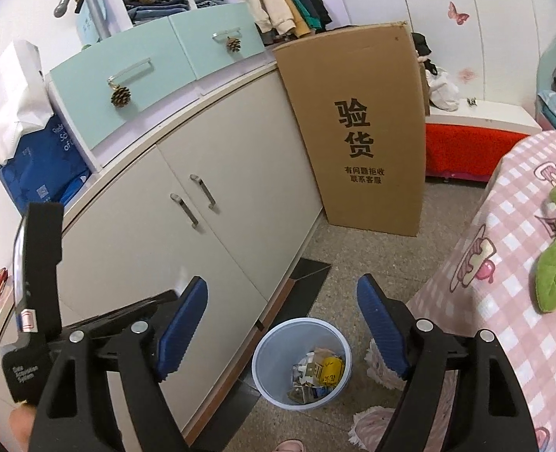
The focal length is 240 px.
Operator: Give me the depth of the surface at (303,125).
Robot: Approximately 816 millimetres.
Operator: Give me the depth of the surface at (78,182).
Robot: Approximately 435 millimetres.
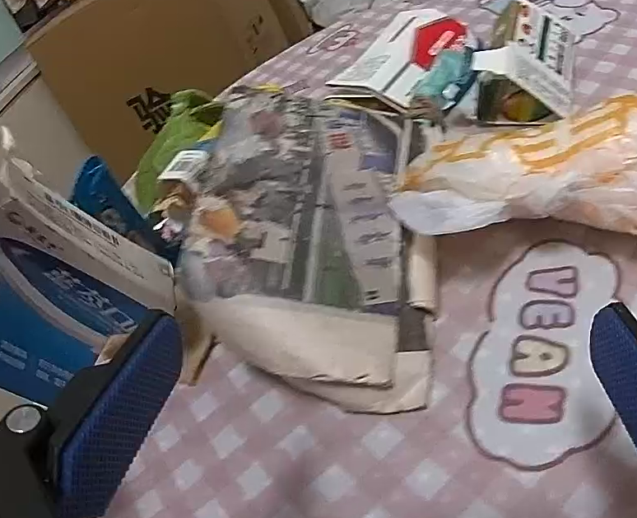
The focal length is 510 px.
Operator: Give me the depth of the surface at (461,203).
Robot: Approximately 190 millimetres.
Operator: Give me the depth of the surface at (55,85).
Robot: Approximately 966 millimetres.
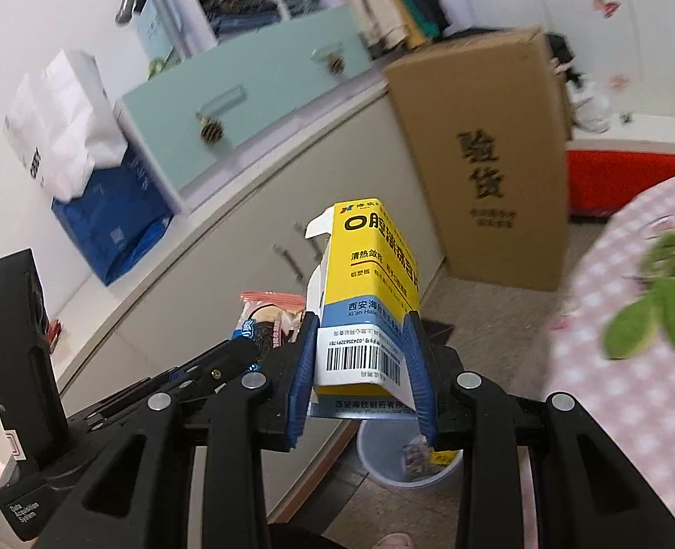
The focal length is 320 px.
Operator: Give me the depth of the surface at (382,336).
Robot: Approximately 107 millimetres.
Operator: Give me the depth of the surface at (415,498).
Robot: Approximately 692 millimetres.
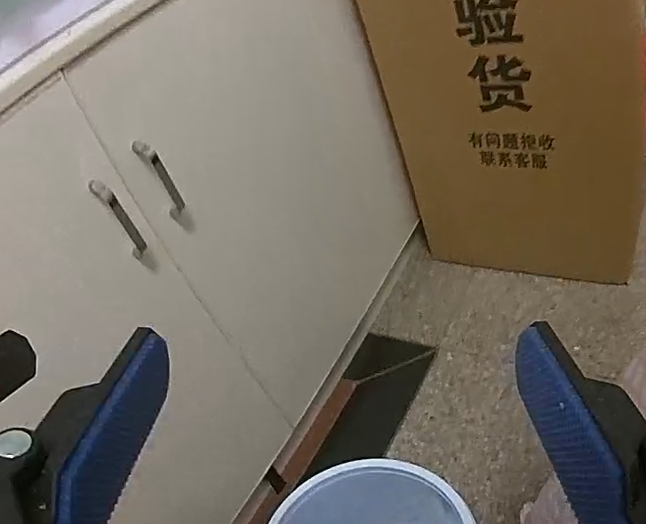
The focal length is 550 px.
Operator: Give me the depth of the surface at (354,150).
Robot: Approximately 927 millimetres.
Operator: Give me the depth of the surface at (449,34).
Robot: Approximately 780 millimetres.
